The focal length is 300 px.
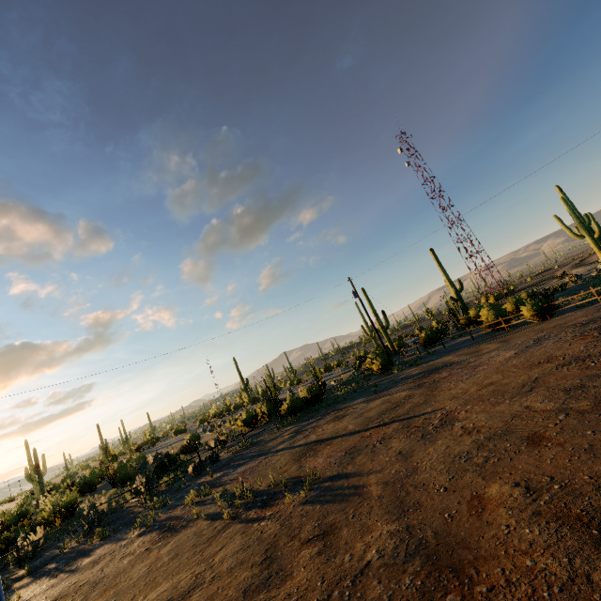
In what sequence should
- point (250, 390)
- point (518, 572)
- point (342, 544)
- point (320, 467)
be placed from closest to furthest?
point (518, 572) → point (342, 544) → point (320, 467) → point (250, 390)

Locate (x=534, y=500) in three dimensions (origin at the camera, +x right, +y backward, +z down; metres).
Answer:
(3.18, -4.08, 2.72)

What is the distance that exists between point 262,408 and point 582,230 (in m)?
33.8

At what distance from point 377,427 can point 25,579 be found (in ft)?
44.8

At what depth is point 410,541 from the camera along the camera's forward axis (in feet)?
14.5

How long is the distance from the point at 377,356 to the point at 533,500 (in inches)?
916

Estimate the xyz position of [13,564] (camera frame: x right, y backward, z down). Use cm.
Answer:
(-1305, -1367, 1203)

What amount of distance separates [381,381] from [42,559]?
19008 mm

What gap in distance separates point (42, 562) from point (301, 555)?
1370cm

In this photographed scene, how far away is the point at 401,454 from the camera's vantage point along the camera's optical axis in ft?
24.6

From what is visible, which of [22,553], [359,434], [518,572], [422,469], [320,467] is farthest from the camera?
[22,553]

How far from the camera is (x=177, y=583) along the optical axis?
611 centimetres

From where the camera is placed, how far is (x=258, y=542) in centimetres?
632

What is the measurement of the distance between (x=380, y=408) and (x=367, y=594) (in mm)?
9701

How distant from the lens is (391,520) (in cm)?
511

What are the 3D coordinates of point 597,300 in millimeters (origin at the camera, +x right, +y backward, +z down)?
(16505, -16688, -26)

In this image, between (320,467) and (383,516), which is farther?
(320,467)

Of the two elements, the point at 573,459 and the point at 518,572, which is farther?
the point at 573,459

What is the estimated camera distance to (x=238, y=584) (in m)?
5.15

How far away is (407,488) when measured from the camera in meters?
5.88

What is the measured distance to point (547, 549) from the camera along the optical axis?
3.32 m

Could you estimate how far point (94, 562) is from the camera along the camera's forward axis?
9508 mm

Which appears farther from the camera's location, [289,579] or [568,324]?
[568,324]
